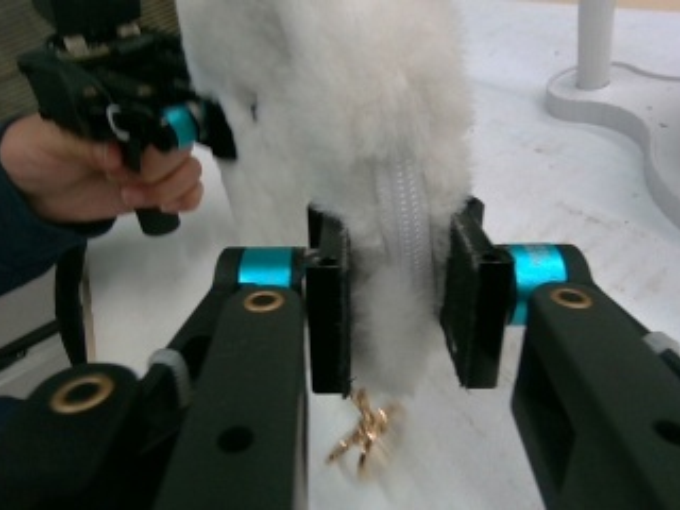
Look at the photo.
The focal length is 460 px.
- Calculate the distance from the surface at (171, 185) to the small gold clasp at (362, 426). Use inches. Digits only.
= 7.3
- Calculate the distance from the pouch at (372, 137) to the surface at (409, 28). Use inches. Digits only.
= 1.0
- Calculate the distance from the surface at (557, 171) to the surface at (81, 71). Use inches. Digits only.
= 10.0
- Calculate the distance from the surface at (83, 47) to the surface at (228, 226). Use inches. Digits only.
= 5.7
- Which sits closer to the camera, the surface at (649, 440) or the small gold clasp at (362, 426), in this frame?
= surface at (649, 440)
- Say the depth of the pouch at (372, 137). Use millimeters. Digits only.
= 98
